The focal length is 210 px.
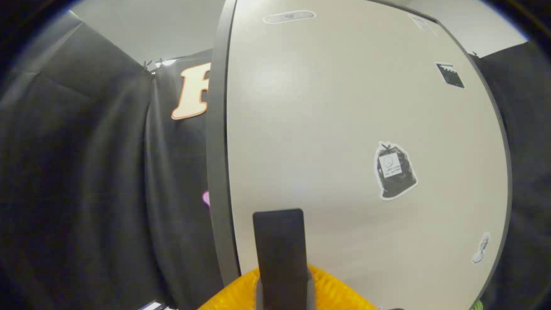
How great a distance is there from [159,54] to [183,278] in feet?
3.865

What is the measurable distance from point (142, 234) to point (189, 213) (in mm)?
224

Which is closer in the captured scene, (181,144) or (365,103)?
(365,103)

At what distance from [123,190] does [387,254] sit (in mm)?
755

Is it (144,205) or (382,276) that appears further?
(144,205)

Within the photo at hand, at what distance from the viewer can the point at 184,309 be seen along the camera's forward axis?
1.706 ft

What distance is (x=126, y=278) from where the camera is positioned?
1.426 ft

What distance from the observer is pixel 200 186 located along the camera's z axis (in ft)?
2.054

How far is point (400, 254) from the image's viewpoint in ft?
0.441

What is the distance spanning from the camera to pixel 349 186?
147mm

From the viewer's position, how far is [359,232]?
0.458 ft

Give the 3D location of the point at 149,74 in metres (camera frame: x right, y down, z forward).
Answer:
(-0.560, -0.438, 0.730)

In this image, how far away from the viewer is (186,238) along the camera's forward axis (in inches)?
23.28

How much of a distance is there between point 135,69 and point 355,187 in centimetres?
94.2

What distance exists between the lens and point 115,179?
1.769ft

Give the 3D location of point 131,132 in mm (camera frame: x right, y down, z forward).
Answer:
(-534, -123, 633)

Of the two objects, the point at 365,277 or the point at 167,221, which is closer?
the point at 365,277
